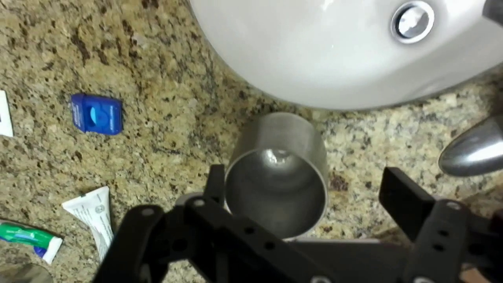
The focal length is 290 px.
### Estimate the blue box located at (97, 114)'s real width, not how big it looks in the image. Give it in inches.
The real width of the blue box located at (97, 114) is roughly 2.2in.

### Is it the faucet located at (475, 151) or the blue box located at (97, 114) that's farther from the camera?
In this photo, of the faucet located at (475, 151) and the blue box located at (97, 114), the more distant one is the blue box.

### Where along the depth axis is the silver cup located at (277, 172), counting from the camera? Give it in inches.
From the lens, the silver cup located at (277, 172) is about 11.9in away.

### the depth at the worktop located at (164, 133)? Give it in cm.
From where the picture was taken, the worktop located at (164, 133) is about 33.3cm away.

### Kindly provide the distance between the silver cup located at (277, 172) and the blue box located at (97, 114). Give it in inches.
The 3D distance between the silver cup located at (277, 172) and the blue box located at (97, 114) comes to 8.2in.

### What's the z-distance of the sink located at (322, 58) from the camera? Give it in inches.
Along the camera's viewing axis, the sink located at (322, 58) is 11.2in out.

